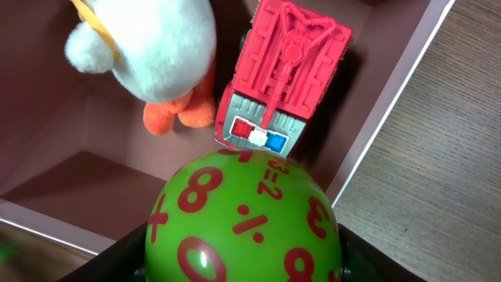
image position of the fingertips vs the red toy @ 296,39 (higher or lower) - lower
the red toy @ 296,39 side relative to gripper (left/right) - right
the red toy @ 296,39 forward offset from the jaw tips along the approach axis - 4.7 centimetres
